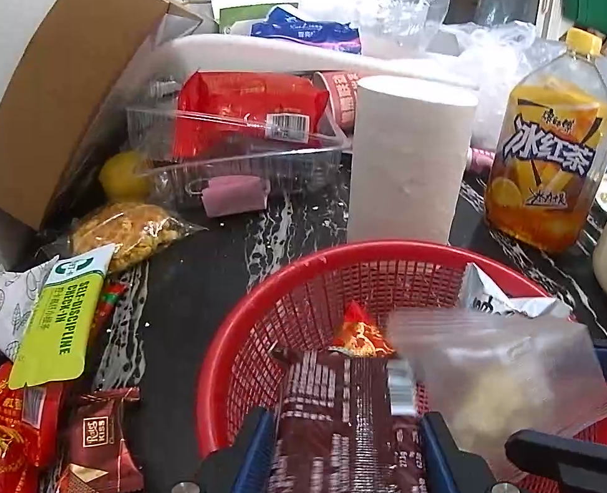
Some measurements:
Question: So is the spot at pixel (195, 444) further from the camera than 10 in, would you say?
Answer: no

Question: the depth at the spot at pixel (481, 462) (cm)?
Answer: 7.5 cm

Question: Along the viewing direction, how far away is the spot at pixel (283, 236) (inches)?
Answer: 12.3 in

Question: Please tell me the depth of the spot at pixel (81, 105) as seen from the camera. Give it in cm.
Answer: 25.8 cm

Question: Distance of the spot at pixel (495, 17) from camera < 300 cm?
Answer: yes

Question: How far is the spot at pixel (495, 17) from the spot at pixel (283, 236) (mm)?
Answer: 2101 mm

